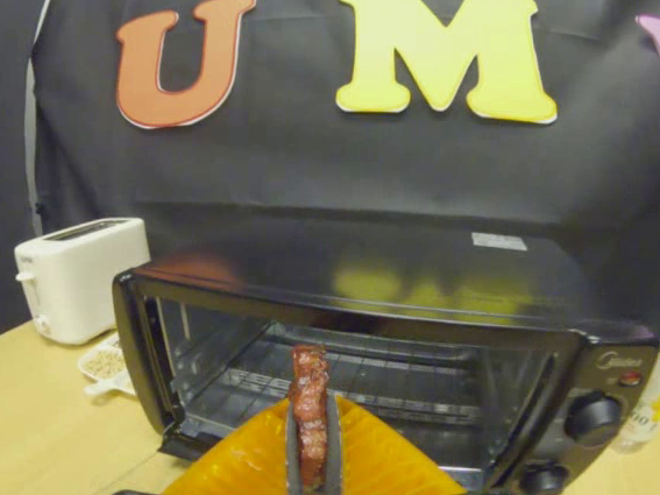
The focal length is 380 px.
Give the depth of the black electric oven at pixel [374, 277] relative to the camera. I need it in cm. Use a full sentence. The black electric oven at pixel [374, 277] sits 23.8 centimetres from the camera.
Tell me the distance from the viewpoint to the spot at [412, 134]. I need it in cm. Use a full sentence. The camera sees the spot at [412, 134] at a depth of 50.7 centimetres.
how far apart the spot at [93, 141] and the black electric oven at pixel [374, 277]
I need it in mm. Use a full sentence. Measured point to point, the spot at [93, 141] and the black electric oven at pixel [374, 277] are 619 millimetres apart.
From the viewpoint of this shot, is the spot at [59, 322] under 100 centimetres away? yes
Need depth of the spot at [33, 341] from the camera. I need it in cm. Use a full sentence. The spot at [33, 341] is at a depth of 43.4 centimetres.
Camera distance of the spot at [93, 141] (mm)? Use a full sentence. The range from the camera to the spot at [93, 141] is 565 millimetres.
